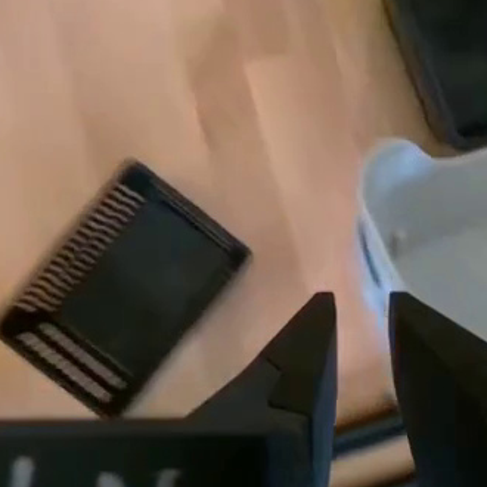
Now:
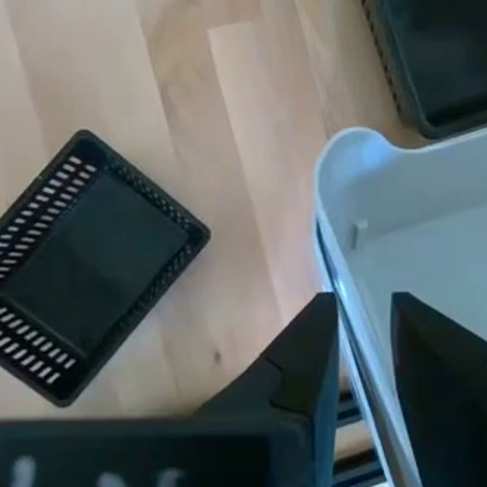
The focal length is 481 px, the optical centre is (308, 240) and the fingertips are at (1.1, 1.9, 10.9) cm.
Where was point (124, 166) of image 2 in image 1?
[168, 191]
